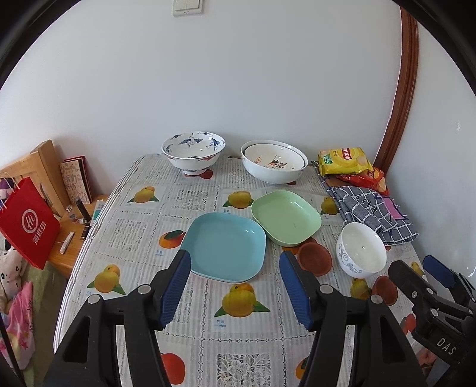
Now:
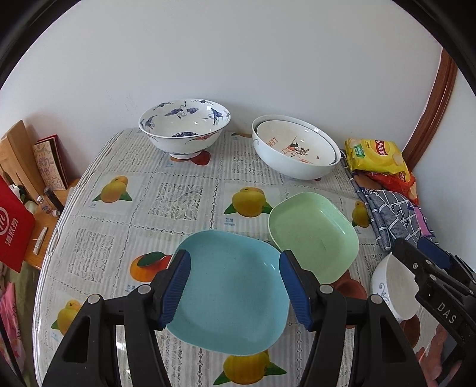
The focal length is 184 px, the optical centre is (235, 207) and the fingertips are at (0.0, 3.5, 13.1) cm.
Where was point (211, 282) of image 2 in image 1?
[213, 244]
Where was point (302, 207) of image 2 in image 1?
[278, 200]
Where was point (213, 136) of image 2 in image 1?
[214, 157]
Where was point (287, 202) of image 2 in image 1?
[266, 197]
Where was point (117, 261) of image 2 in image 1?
[149, 237]
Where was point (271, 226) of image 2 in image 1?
[254, 212]
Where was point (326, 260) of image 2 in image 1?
[296, 233]
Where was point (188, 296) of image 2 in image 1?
[198, 253]
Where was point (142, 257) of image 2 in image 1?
[167, 233]
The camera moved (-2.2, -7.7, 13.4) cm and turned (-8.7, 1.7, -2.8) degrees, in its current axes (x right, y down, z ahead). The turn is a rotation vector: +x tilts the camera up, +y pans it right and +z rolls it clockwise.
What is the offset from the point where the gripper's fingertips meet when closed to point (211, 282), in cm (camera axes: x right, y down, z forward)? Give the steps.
In image 1: (213, 244)
Lens distortion: small
Corrected for the turn = (213, 244) rotated by (8.7, -1.7, 2.8) degrees = (207, 214)
Parallax in y = 214 - 282 = -68 px
Pixels from centre = 214 - 207 = 7 px
Depth = (focal length × move down - pixels from centre × move ahead) / parallax = (184 × (-7.7) - 7 × 13.4) / (-68) = (-1416.8 - 93.8) / (-68) = -1510.6 / (-68) = 22.2 cm
Right of the camera ≈ -3.1 cm
Down from the camera ≈ 9.7 cm
Offset = (right, down, depth) - fingertips = (-3.1, 9.7, 22.2) - (0.0, 3.5, 13.1) = (-3.1, 6.2, 9.1) cm
Would closing now pinch that exact spot? no
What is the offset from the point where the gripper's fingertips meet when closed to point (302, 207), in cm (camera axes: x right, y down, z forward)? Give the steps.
In image 1: (278, 200)
Lens distortion: small
Corrected for the turn = (278, 200) rotated by (8.7, -1.7, 2.8) degrees = (274, 174)
Parallax in y = 174 - 207 = -33 px
Pixels from centre = 174 - 207 = -33 px
Depth = (focal length × move down - pixels from centre × move ahead) / parallax = (184 × (-7.7) - (-33) × 13.4) / (-33) = (-1416.8 - (-442.2)) / (-33) = -974.6 / (-33) = 29.5 cm
Right of the camera ≈ 11.4 cm
Down from the camera ≈ -0.1 cm
Offset = (right, down, depth) - fingertips = (11.4, -0.1, 29.5) - (0.0, 3.5, 13.1) = (11.4, -3.6, 16.4) cm
Would closing now pinch that exact spot? no
